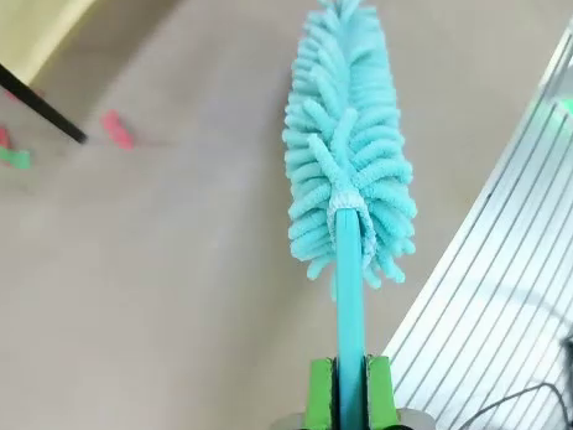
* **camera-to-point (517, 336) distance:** 0.63 m
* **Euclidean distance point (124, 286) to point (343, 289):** 0.35 m
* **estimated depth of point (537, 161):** 0.66 m
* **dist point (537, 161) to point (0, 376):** 0.83 m
